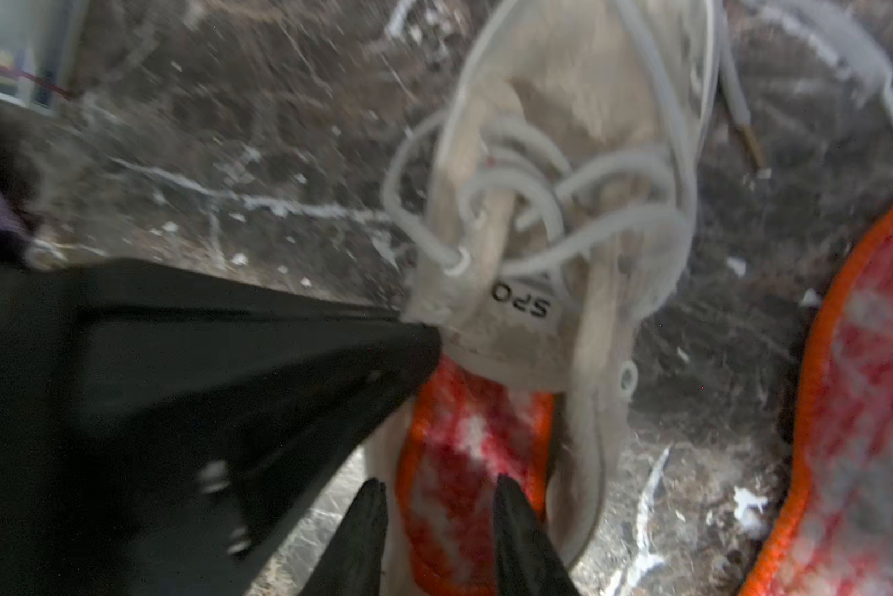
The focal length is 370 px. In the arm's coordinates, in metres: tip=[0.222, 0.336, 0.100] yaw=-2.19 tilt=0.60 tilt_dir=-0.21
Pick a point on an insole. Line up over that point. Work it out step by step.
Insole: pixel (472, 430)
Going straight down, the gripper lands at: (467, 442)
Error right in the picture ~ 0.002 m
Error up in the picture ~ 0.005 m
Picture right, in the arm's axes = (cos(yaw), sin(yaw)) = (cos(-2.19), sin(-2.19)) = (-0.580, -0.814)
Picture up, in the arm's axes = (-sin(yaw), cos(yaw)) = (0.814, -0.580)
Move = error right * picture right + error up * picture up = 0.002 * (-0.580, -0.814) + 0.005 * (0.814, -0.580) = (0.003, -0.005) m
Target = tip + move = (0.222, 0.336) + (0.003, -0.005) = (0.225, 0.331) m
Length of the move = sqrt(0.003**2 + (-0.005)**2) = 0.006 m
Lined up before moving (within 0.02 m)? 0.006 < 0.02, so yes
